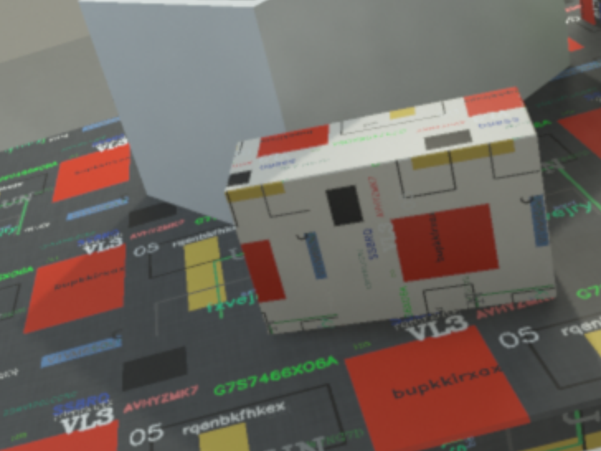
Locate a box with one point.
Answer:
(395, 213)

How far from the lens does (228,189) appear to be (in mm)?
463

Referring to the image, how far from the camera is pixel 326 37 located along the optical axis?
535mm

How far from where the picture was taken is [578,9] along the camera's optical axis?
83.5 centimetres

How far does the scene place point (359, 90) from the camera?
56.7cm

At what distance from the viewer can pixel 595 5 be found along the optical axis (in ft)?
2.552

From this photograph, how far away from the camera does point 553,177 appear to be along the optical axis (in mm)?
590

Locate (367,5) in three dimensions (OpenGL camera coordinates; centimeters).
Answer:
(4.1, 13.9, -55.5)

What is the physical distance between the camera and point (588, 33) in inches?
30.68

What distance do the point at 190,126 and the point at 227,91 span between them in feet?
0.209

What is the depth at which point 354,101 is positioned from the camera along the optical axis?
56.6 centimetres

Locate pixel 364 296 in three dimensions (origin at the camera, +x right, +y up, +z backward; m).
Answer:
(0.034, -0.039, -0.491)

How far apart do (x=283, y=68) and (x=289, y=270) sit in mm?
122
